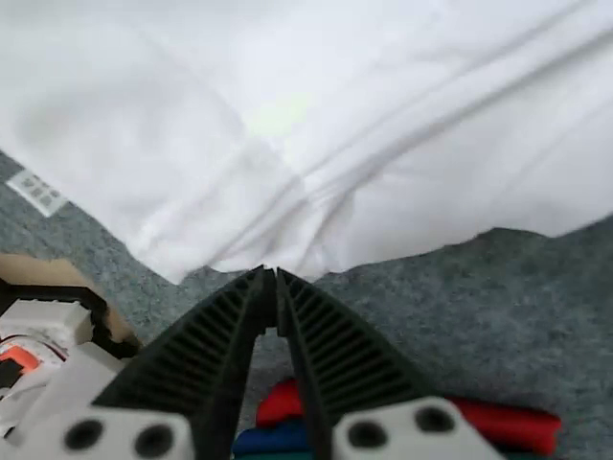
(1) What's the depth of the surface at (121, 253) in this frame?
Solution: 19.6 cm
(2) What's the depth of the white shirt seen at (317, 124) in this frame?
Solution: 13.0 cm
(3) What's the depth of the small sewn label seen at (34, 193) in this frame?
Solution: 18.6 cm
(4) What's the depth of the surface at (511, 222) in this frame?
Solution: 13.5 cm
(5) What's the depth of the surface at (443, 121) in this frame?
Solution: 12.0 cm
